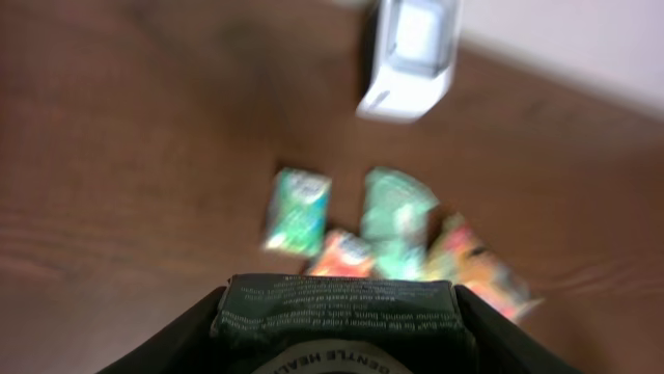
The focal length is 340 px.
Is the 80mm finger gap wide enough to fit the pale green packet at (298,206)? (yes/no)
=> Yes
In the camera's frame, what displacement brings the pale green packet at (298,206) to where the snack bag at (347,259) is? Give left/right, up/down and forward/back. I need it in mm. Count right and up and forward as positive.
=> 46, -52, 11
